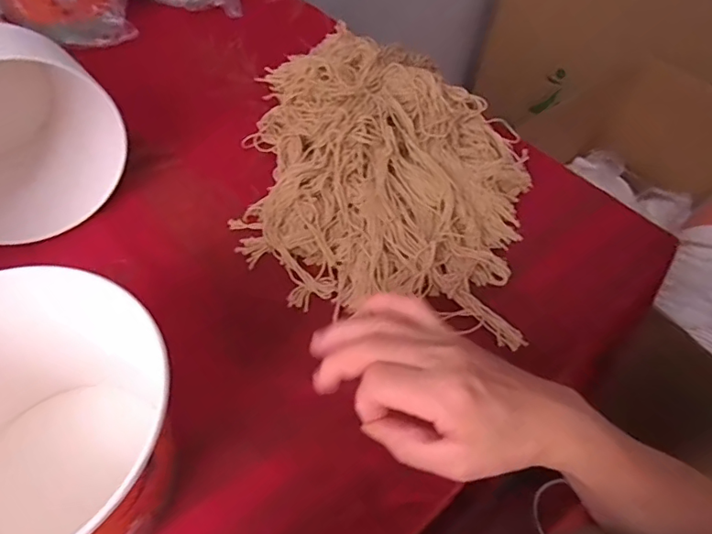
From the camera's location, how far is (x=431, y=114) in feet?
1.753

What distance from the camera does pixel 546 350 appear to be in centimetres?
66.9

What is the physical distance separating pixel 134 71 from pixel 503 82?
1.305 m

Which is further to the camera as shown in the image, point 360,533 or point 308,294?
point 308,294

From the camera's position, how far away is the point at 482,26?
1.659 m

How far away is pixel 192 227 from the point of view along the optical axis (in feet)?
1.582

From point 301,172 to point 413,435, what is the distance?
28.7 cm

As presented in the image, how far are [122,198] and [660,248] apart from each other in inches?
21.15

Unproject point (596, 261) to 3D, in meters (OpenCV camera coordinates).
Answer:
(0.254, -0.006, 0.573)

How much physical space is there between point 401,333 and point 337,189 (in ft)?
0.711

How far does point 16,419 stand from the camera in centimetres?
33.4

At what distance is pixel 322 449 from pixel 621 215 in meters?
0.400

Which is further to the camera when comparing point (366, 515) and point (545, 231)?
point (545, 231)

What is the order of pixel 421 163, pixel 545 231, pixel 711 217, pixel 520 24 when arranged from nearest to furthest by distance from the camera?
pixel 421 163 → pixel 545 231 → pixel 711 217 → pixel 520 24

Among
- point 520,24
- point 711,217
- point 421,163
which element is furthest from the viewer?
point 520,24

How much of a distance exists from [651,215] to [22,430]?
3.599 feet

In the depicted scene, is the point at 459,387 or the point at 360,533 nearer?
the point at 459,387

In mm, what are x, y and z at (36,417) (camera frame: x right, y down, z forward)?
(-219, 103, 345)

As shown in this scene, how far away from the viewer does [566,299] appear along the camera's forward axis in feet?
2.023

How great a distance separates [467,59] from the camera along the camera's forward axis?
1.802 m

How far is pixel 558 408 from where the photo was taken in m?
0.307

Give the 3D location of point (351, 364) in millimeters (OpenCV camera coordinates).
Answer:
(-4, 60, 321)

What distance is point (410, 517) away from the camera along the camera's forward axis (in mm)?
352
